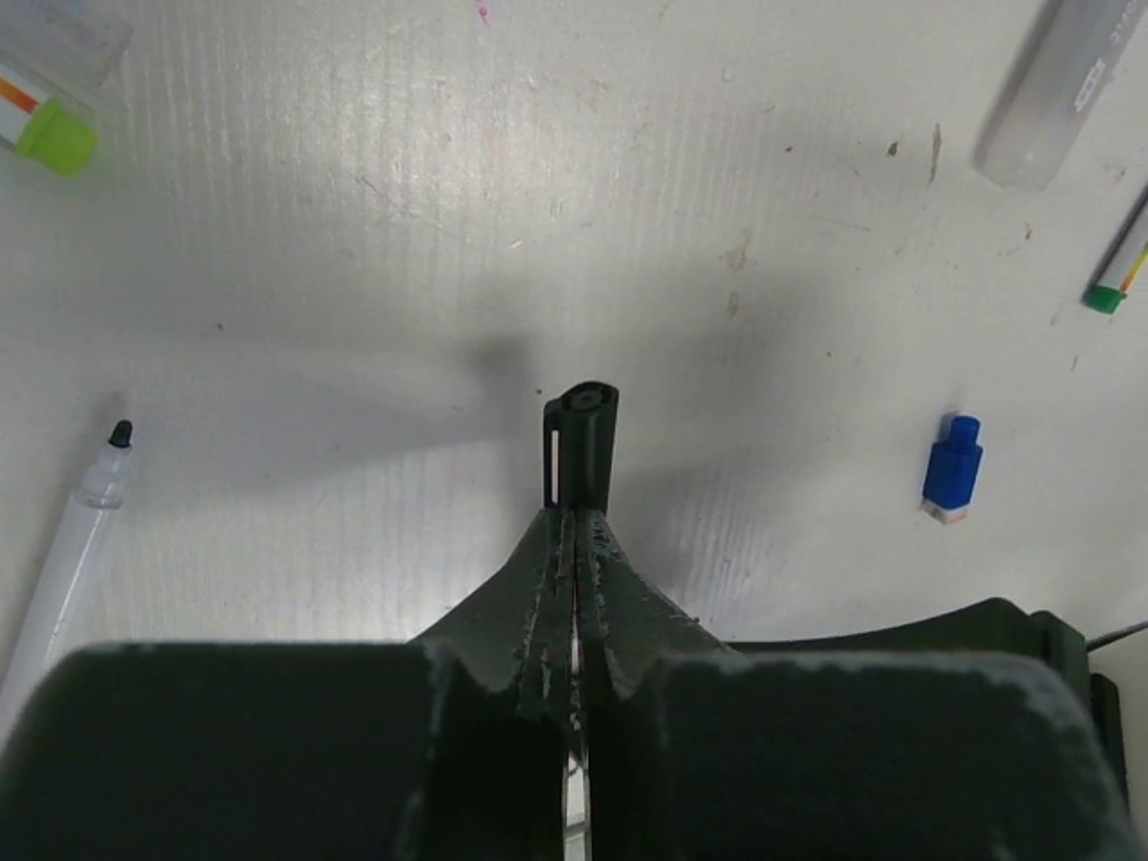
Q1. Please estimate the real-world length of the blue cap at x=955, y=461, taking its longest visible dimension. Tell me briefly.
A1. About 3.4 centimeters.

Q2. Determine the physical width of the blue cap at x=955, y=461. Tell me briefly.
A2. 1.6 centimeters wide.

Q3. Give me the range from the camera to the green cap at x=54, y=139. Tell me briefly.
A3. 10.7 centimeters or so.

